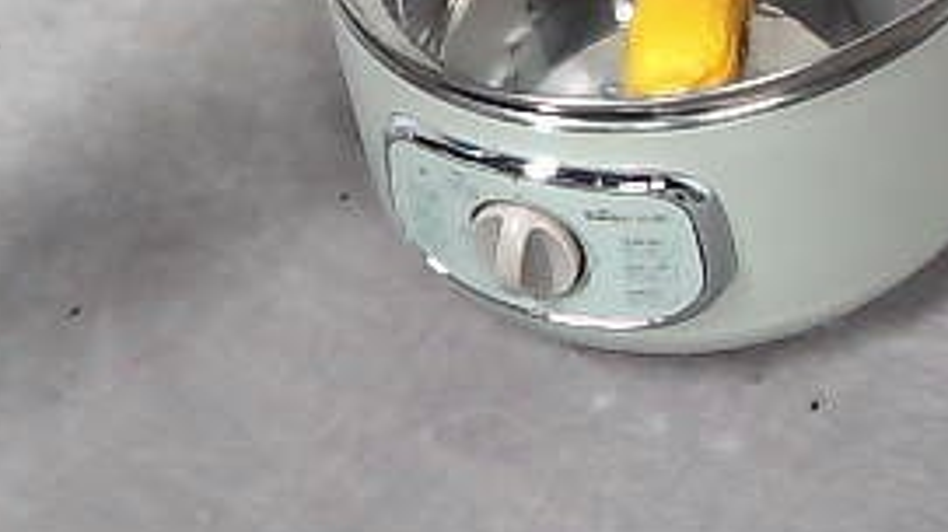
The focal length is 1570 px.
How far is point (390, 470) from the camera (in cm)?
57.9
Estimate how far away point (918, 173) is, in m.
0.506
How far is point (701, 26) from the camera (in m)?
0.528
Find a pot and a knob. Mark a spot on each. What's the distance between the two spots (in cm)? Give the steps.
Pot: at (718, 218), depth ≈ 49.1 cm
Knob: at (529, 246), depth ≈ 51.2 cm
Gap in the image plane ≈ 5.7 cm
Depth gap = 51.2 − 49.1 = 2.1 cm
Total distance = √(gap in the image plane² + depth gap²) = √(5.7² + 2.1²) = 6.1 cm
